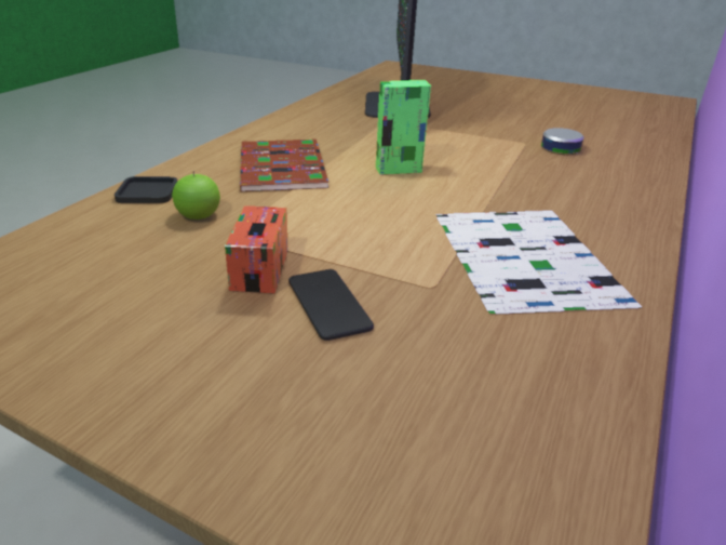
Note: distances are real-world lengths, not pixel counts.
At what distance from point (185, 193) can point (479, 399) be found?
1.895 ft

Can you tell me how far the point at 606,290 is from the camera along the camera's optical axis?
2.813 ft

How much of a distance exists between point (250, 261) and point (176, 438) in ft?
0.900

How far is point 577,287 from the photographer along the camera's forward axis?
2.826 ft

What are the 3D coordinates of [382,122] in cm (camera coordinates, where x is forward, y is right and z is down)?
(113.5, 3.8, -28.6)

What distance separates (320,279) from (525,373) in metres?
0.304

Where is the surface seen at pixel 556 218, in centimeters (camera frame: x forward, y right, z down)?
(104.7, 33.4, -9.2)

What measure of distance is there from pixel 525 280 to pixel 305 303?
32.3 centimetres

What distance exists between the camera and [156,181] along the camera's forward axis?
111.8 centimetres

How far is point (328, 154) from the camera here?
4.221 ft

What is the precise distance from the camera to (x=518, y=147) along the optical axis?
4.436ft

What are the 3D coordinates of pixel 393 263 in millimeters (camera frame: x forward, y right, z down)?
(897, 46, -14)

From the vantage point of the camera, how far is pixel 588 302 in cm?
82.9

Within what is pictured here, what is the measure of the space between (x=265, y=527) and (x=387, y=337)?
0.297 meters

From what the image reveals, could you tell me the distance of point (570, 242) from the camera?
0.974m

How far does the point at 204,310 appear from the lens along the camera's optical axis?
77.4 centimetres

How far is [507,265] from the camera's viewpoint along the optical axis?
90.5 cm
